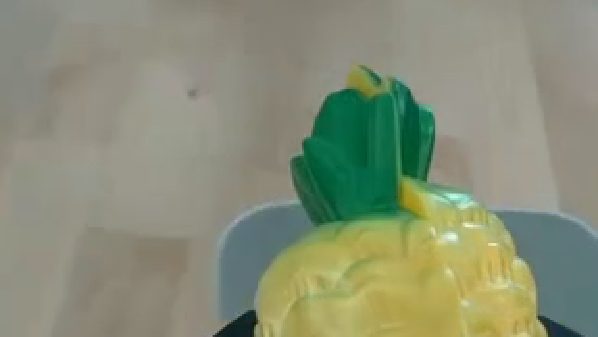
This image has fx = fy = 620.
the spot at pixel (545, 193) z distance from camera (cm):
32
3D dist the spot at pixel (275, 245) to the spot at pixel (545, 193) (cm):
18
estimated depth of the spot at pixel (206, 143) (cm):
33
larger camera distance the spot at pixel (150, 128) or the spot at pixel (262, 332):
spot at pixel (150, 128)
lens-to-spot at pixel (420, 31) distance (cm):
40
